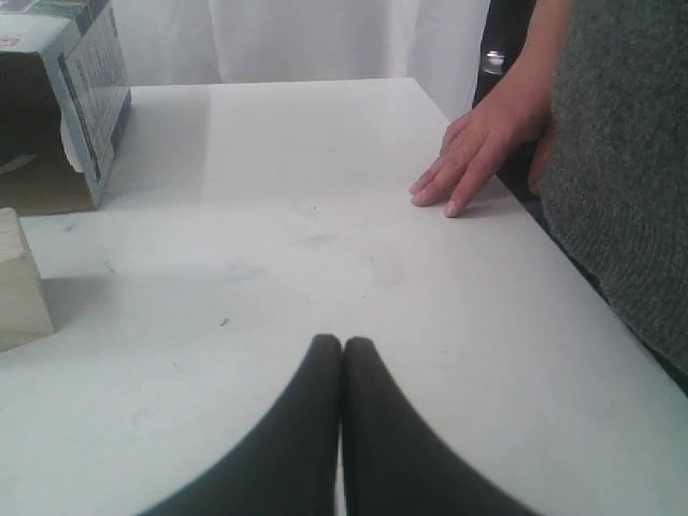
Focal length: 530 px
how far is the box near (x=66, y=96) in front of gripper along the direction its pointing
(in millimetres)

Around 309 mm.

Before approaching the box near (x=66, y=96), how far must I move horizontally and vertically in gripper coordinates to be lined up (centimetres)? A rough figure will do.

Left 20 cm / up 3 cm.

